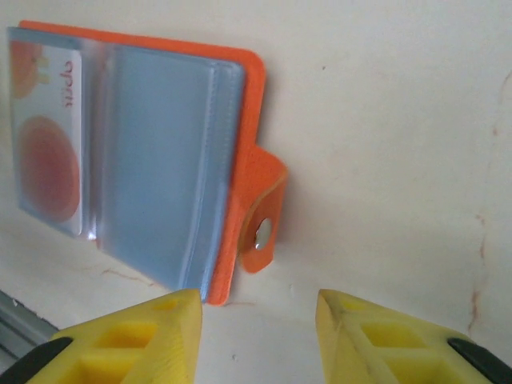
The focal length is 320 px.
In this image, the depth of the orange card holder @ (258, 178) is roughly 4.3 inches.
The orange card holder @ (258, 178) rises 1.1 inches from the table.
